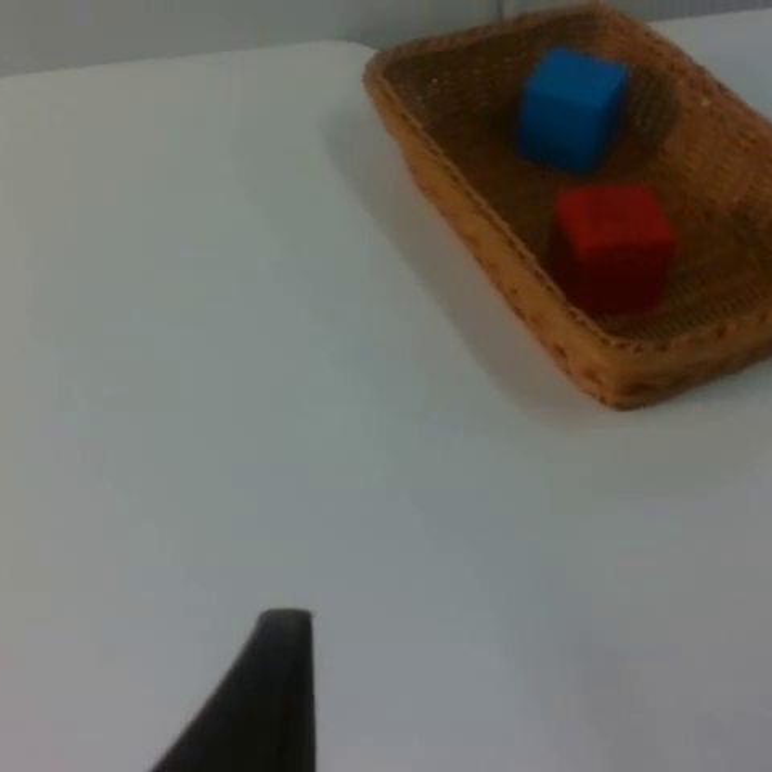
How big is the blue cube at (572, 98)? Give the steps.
Actual span: about 6.7 cm
Endpoints: (556, 165), (584, 55)
Span in pixels = sqrt((584 - 556)^2 + (165 - 55)^2) = 114 px
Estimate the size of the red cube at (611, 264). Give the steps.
Actual span: about 6.8 cm
Endpoints: (611, 185), (611, 314)
Span in pixels = 314 - 185 = 129 px
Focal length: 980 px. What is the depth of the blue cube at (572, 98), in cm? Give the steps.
Distance = focal length * actual span / span in pixels = 980 * 6.7 / 114 = 57.6 cm
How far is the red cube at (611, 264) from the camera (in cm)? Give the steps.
Distance = focal length * actual span / span in pixels = 980 * 6.8 / 129 = 51.7 cm
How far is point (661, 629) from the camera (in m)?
0.431
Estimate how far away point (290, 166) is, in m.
0.644
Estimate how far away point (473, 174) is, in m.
0.623
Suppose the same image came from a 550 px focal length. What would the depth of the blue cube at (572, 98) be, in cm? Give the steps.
Distance = focal length * actual span / span in pixels = 550 * 6.7 / 114 = 32.3 cm
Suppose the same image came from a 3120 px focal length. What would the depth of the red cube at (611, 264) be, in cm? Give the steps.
Distance = focal length * actual span / span in pixels = 3120 * 6.8 / 129 = 164.5 cm
